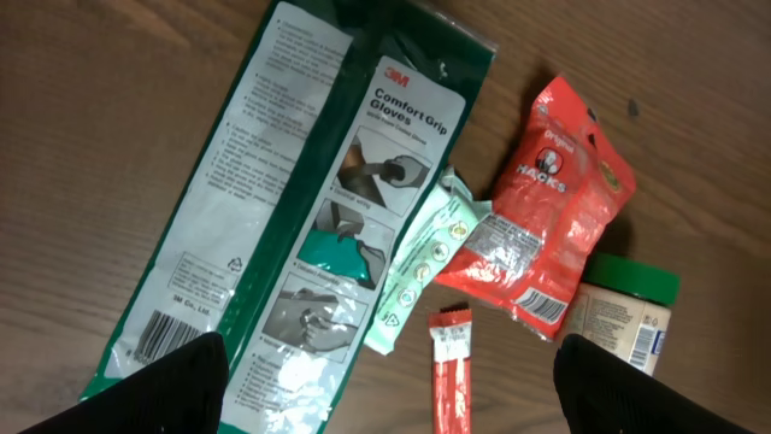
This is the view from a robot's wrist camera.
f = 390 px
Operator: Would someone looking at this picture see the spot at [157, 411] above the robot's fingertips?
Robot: no
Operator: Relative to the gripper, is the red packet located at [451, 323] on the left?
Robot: no
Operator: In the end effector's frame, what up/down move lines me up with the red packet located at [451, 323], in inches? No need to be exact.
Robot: down 5 inches
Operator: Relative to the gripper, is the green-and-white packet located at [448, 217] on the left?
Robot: no
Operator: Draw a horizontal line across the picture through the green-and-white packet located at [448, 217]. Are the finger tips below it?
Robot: yes
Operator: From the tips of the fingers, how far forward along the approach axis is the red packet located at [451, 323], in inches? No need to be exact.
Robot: 6 inches
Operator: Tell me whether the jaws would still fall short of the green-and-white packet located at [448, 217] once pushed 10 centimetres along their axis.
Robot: yes
